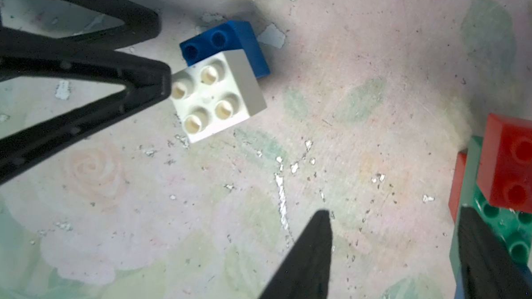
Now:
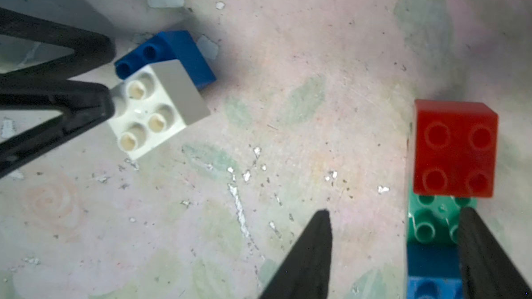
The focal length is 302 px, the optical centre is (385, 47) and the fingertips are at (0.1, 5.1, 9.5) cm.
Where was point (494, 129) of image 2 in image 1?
out of view
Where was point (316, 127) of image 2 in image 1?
[370, 128]
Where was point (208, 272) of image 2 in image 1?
[240, 261]
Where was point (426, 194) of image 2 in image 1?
[504, 207]
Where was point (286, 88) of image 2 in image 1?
[346, 85]
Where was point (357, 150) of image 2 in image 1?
[407, 156]
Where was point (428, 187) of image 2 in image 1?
[509, 200]
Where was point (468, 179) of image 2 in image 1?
out of view
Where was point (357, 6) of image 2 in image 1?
[426, 15]
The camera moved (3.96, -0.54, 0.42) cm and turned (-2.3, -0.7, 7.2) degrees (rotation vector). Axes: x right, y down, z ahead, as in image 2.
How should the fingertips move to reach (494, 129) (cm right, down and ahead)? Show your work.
Match in image 1: out of view, so can't triangulate
Estimated depth ≈ 11.6 cm
Right of the camera ≈ 4.2 cm
Down from the camera ≈ 2.9 cm
Offset = (right, down, depth) - fingertips = (4.2, 2.9, 11.6) - (0.1, 5.1, 9.5) = (4.1, -2.2, 2.1) cm
Would closing now pinch that exact spot? no
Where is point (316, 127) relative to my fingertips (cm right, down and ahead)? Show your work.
Match in image 1: (370, 128)
Lens distortion: small
Corrected for the turn = (370, 128) rotated by (2.3, 0.7, -7.2) degrees = (383, 116)
Disparity in x = 383 - 316 = 67 px
Pixels from centre = 383 - 385 = -2 px
Depth = (focal length * move right - pixels from centre * move ahead) / disparity = (302 * 3.96 - (-2) * 0.42) / 67 = (1195.92 - (-0.84)) / 67 = 1196.76 / 67 = 17.9 cm
Right of the camera ≈ -4.1 cm
Down from the camera ≈ 4.4 cm
Offset = (right, down, depth) - fingertips = (-4.1, 4.4, 17.9) - (0.1, 5.1, 9.5) = (-4.2, -0.7, 8.4) cm
Would closing now pinch that exact spot? no
